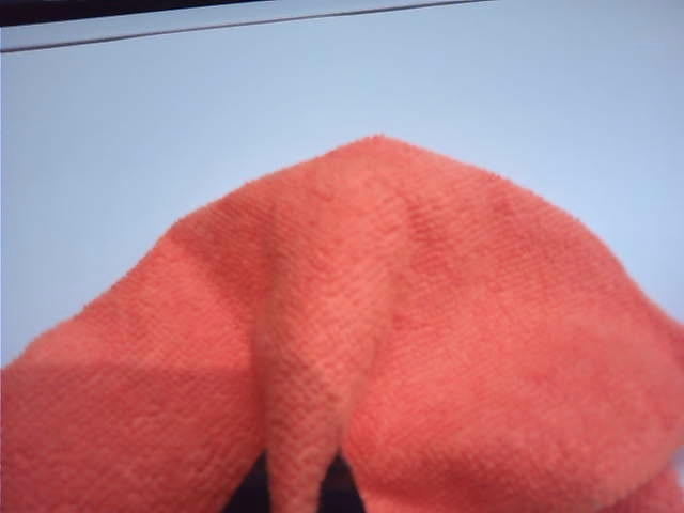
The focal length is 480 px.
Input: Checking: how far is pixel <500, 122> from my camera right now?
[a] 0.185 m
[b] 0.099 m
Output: a
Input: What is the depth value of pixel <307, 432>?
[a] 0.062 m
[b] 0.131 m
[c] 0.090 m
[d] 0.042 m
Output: c
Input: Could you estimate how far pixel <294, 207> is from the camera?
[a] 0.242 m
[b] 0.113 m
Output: b
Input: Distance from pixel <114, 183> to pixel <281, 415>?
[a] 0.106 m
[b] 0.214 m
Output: a
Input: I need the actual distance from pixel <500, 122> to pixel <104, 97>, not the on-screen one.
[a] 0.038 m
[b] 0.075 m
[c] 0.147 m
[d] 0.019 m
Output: c
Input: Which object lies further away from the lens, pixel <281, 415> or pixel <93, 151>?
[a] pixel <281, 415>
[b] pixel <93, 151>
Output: b
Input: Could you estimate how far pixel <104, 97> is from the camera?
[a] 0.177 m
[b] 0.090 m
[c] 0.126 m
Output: a
